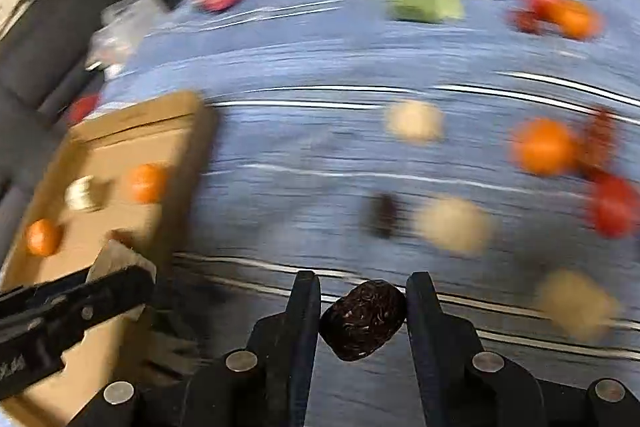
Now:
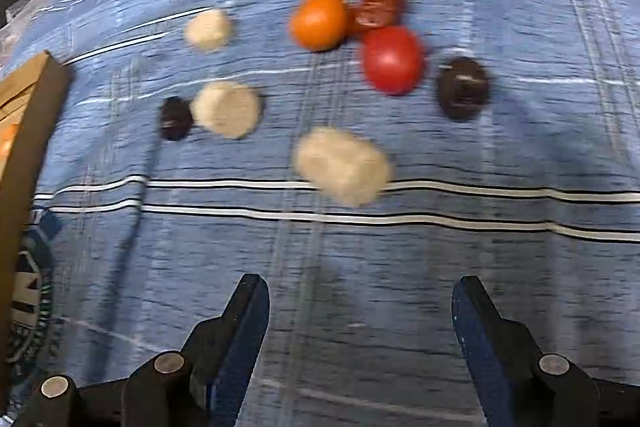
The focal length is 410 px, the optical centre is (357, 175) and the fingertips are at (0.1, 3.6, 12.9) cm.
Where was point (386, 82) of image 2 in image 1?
[612, 228]
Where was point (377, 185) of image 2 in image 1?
[596, 321]
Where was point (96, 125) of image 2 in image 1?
[270, 194]
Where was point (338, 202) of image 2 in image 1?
[561, 333]
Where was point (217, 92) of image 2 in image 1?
[440, 202]
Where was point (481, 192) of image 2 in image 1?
out of view
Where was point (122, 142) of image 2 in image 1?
[311, 224]
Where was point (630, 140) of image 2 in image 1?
out of view
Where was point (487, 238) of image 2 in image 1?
out of view
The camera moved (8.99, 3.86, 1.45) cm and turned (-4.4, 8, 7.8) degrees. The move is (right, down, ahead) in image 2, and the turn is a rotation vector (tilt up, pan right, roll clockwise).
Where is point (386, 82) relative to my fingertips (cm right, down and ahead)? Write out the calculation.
Match in image 1: (612, 228)
Lens distortion: too large to triangulate
Depth by eye: about 17.8 cm
Right of the camera: about 1.3 cm
Down from the camera: about -4.2 cm
Offset = (right, down, depth) - fingertips = (1.3, -4.2, 17.8) - (0.1, 3.6, 12.9) = (1.2, -7.8, 4.9) cm
If I closed now, would that point be between the fingertips? no
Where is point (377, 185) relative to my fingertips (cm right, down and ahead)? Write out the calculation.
Match in image 1: (596, 321)
Lens distortion: too large to triangulate
Depth by eye: about 16.1 cm
Right of the camera = (x - centre x) * depth / focal length = (377 - 357) * 16.1 / 410 = 0.8 cm
Down from the camera = (y - centre y) * depth / focal length = (185 - 175) * 16.1 / 410 = 0.4 cm
Offset = (right, down, depth) - fingertips = (0.8, 0.4, 16.1) - (0.1, 3.6, 12.9) = (0.7, -3.2, 3.2) cm
If I closed now, would that point be between the fingertips? no
